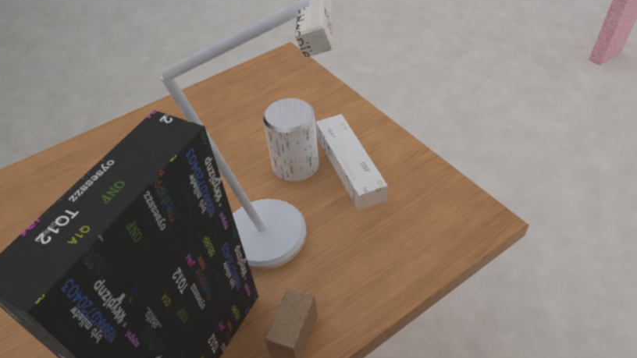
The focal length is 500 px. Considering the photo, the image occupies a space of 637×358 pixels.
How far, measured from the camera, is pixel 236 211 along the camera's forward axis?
0.712 m

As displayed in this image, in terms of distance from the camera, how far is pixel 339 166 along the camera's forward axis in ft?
2.445

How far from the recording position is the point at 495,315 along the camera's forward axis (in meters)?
1.268

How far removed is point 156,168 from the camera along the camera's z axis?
38.8 cm

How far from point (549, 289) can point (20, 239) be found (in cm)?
128.8

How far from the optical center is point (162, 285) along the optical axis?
0.434 m

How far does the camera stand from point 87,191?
37.6 centimetres

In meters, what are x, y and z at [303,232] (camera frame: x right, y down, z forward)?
(-0.021, 0.074, 0.680)

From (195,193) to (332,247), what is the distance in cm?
28.5

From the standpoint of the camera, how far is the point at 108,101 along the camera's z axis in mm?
1986

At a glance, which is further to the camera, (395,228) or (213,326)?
(395,228)

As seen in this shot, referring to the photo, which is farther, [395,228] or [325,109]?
[325,109]

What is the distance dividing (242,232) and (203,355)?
187 millimetres

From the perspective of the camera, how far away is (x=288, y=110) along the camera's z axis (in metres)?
0.710

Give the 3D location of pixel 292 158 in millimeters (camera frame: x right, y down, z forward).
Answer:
(-38, -30, 723)

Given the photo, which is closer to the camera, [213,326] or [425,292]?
[213,326]

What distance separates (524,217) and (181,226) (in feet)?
4.178
